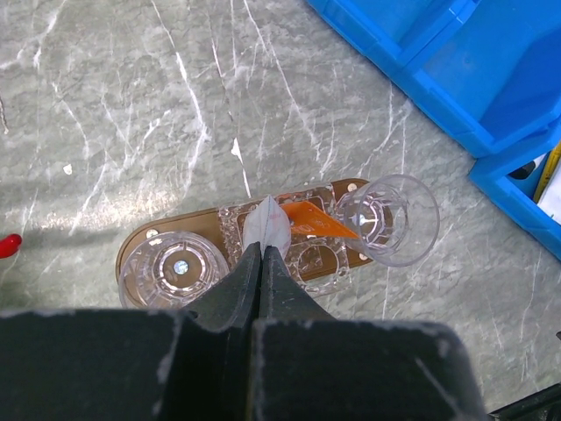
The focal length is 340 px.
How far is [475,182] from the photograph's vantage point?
1.416ft

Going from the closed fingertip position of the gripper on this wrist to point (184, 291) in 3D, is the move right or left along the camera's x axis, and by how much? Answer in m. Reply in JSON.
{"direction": "left", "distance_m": 0.090}

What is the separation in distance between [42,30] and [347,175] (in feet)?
1.197

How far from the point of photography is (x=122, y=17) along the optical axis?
36.7 centimetres

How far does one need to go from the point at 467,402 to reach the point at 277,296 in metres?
0.062

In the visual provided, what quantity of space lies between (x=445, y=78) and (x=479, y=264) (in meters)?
0.253

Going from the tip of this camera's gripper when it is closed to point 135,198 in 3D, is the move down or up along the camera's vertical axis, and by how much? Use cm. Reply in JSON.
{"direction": "up", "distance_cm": 3.3}

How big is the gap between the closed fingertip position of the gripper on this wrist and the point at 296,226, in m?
0.134

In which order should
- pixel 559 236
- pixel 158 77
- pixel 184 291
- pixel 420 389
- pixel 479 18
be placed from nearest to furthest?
pixel 420 389
pixel 184 291
pixel 158 77
pixel 559 236
pixel 479 18

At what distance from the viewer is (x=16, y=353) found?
0.104 feet

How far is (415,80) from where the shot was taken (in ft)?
1.267

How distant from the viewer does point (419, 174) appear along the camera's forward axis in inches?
17.47

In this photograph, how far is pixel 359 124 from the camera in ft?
1.399

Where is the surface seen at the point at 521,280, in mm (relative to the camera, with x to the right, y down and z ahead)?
(341, 95, 477)

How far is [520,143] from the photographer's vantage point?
0.380 m

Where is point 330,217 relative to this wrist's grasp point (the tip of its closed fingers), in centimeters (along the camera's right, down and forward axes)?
(4.0, -1.4, 8.0)

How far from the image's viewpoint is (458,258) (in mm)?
455

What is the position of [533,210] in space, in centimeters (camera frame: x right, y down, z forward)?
(31.0, -0.3, 41.5)

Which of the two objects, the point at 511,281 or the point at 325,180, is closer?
the point at 325,180

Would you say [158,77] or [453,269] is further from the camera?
[453,269]

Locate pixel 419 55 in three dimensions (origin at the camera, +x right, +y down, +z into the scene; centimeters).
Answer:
(15.0, -16.8, 36.5)

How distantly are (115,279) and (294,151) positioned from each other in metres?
0.244

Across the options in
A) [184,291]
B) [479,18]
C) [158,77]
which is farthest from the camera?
[479,18]

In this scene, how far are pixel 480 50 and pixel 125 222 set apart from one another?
504 mm

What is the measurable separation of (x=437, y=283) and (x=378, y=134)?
0.209 m

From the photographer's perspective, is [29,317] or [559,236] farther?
[559,236]

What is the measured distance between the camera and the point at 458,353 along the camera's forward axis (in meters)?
0.032
